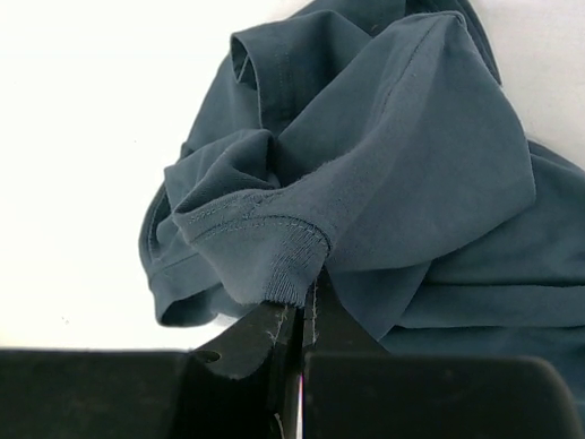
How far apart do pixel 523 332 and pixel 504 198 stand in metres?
0.063

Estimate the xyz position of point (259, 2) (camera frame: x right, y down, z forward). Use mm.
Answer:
(-23, -156, 320)

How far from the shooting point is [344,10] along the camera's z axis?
0.263 metres

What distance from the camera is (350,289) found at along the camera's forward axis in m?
0.195

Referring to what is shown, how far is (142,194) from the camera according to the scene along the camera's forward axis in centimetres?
35.5

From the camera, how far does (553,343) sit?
190mm

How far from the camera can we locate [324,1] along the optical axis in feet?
0.882

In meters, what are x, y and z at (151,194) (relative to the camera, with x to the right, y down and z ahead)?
(-0.109, -0.020, 0.352)

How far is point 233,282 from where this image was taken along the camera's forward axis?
132mm

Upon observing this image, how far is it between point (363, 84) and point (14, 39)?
36.2 cm

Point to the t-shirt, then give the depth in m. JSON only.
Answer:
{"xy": [405, 153], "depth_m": 0.174}

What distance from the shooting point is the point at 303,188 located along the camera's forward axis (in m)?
0.139

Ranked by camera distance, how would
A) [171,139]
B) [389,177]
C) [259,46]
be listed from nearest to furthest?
[389,177] < [259,46] < [171,139]

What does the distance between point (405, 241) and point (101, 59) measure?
12.36 inches

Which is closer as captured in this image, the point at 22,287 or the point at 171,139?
the point at 171,139

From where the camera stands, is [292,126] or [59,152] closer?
[292,126]

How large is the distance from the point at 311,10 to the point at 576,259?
0.676 ft

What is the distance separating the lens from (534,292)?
0.192m
